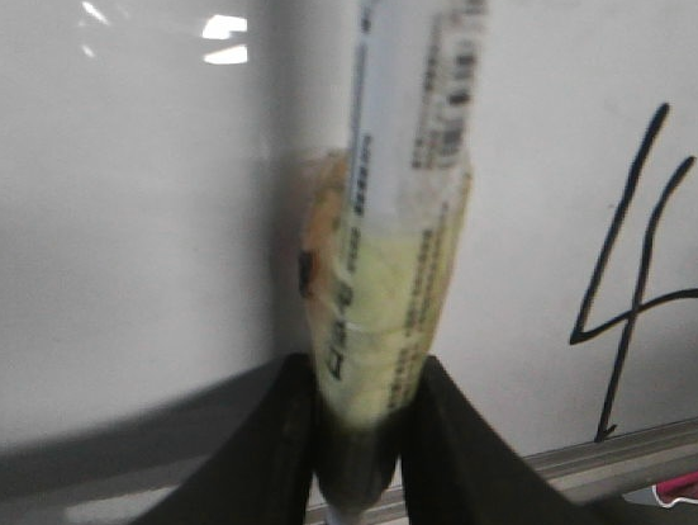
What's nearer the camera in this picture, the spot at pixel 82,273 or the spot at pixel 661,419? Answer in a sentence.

Depth-wise, of the spot at pixel 82,273 and the spot at pixel 661,419, the nearer is the spot at pixel 82,273.

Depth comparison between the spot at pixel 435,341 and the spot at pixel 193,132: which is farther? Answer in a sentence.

Checking the spot at pixel 435,341 against the spot at pixel 193,132, the farther from the camera turns out to be the spot at pixel 435,341.

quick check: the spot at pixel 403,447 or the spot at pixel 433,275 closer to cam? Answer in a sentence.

Between the spot at pixel 403,447 and the spot at pixel 433,275, the one more in the foreground is the spot at pixel 433,275.

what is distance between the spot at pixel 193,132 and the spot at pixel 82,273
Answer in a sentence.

A string stretched from the spot at pixel 193,132 to the spot at pixel 82,273 would measure 2.5 cm.

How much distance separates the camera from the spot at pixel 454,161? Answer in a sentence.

In this image, the depth of the spot at pixel 454,161 is roughly 7.3 cm.

